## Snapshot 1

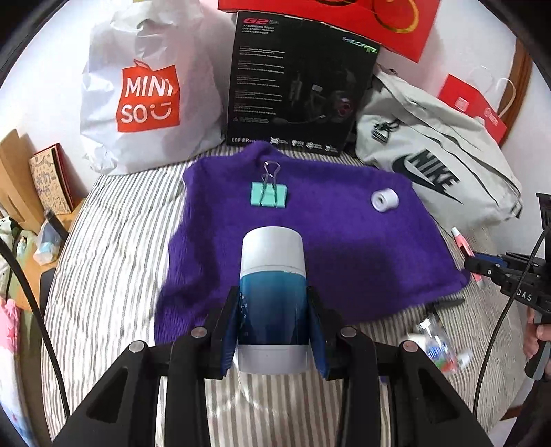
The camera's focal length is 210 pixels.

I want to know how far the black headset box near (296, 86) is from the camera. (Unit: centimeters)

about 25.0 cm

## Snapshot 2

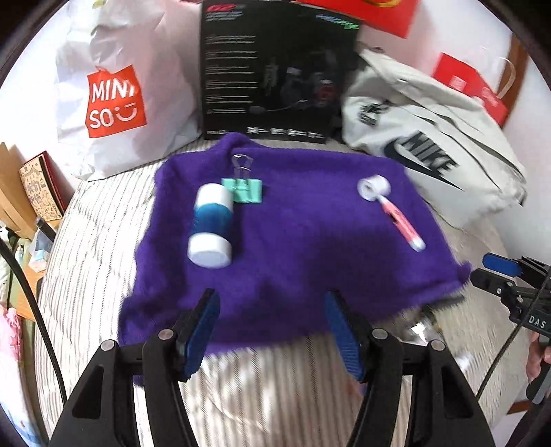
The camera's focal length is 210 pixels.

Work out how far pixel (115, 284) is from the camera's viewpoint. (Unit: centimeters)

about 17.1 cm

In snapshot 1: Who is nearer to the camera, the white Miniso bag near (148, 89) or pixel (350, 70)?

the white Miniso bag near (148, 89)

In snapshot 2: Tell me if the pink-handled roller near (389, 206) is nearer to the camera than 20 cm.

no

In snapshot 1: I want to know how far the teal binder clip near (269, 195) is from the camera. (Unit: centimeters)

about 25.0 cm

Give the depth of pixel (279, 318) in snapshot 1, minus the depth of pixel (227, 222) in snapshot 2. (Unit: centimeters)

-10.3 cm

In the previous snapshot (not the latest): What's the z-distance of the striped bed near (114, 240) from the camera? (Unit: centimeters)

about 20.3 cm

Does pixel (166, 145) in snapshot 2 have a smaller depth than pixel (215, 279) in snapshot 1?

no

